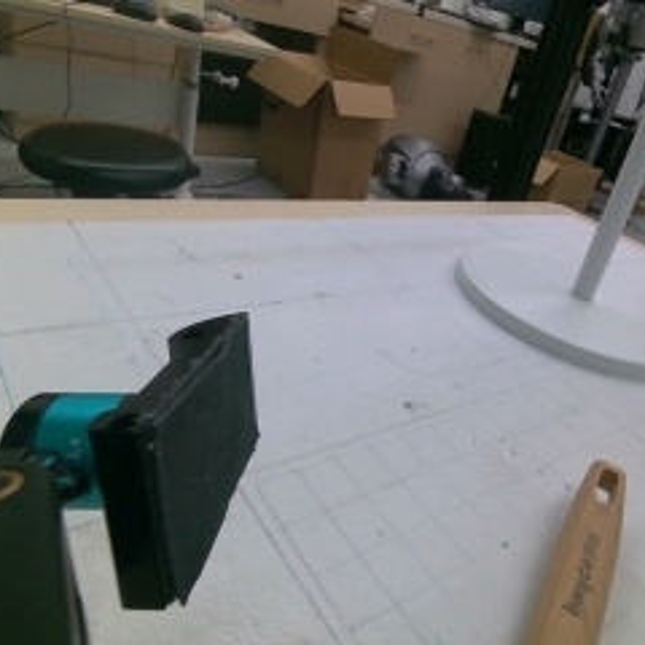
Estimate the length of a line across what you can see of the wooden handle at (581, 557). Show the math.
Actual size: about 2.2 cm
Endpoints: (555, 550), (615, 567)
Size in the image = sqrt((615 - 555)^2 + (567 - 550)^2) = 62 px
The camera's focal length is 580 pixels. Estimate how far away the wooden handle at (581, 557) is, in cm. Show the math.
Distance from the camera = focal length * actual size / size in the image = 580 * 2.2 / 62 = 20.6 cm
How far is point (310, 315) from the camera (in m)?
0.36
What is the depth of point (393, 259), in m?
0.48
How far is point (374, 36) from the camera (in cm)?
265.2
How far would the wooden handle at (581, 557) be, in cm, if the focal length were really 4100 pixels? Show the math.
Distance from the camera = focal length * actual size / size in the image = 4100 * 2.2 / 62 = 145.5 cm
